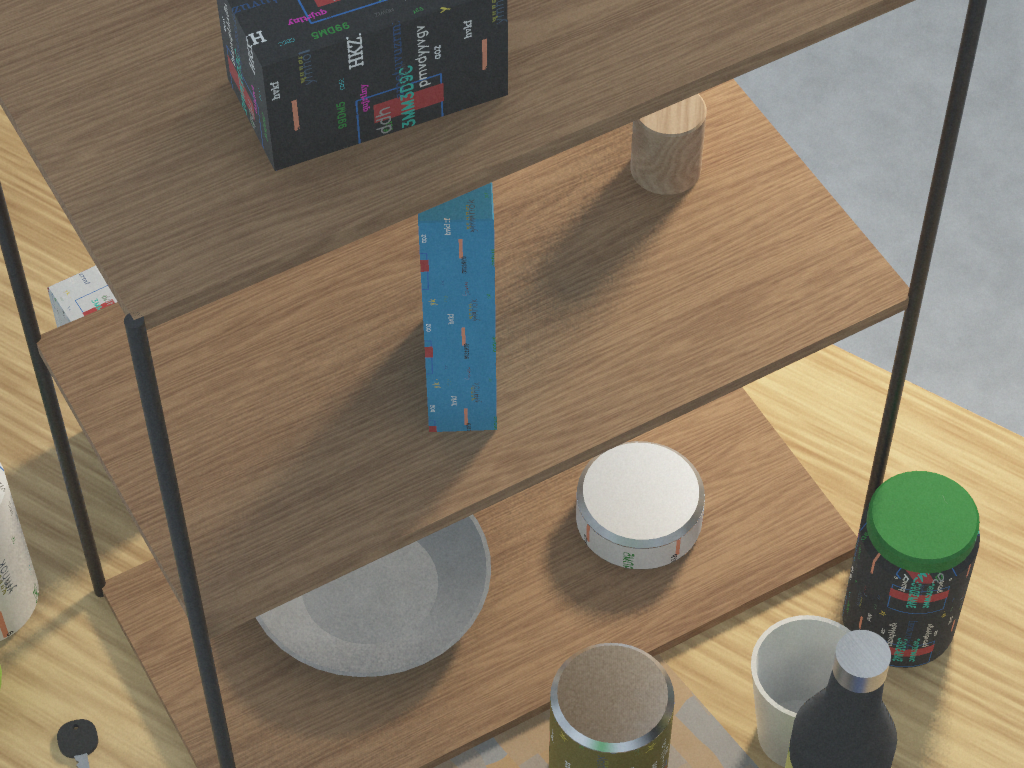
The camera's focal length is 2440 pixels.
Of the cylinder near (669, 147) and point (142, 95), the camera is farther from the cylinder near (669, 147).
Seen from the camera, the jar near (913, 565) lies at a depth of 1.48 meters.
The can near (640, 505) is at a depth of 1.60 meters.
Point (946, 497) sits 1.51 meters from the camera.
The straight-line distance between point (291, 713) and point (8, 591) is 0.20 meters.
